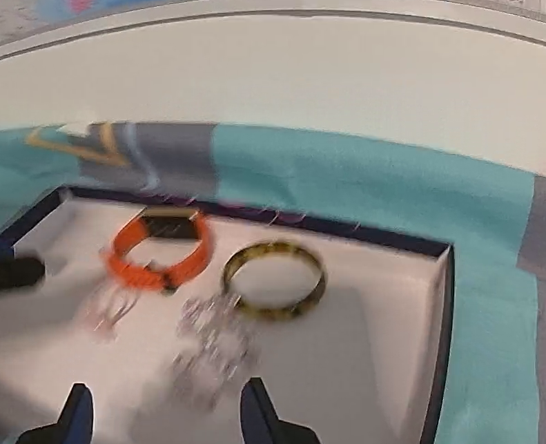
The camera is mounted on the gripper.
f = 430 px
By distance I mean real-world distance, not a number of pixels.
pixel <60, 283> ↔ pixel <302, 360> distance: 17.2cm
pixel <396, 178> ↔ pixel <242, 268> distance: 13.2cm
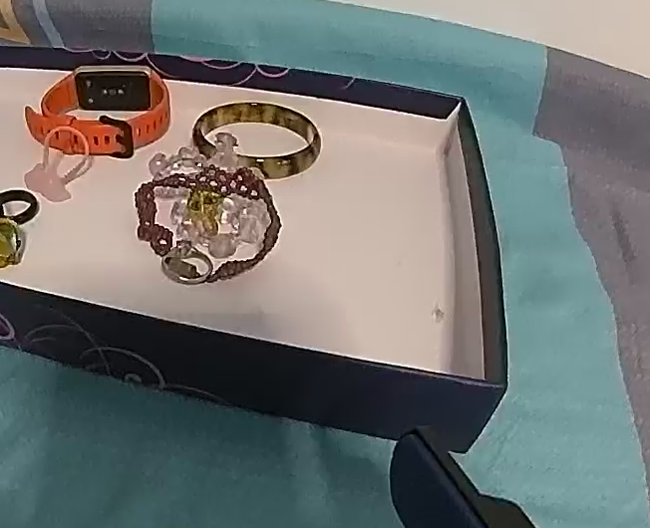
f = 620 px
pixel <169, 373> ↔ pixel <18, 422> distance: 4.8cm
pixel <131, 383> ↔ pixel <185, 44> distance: 26.6cm
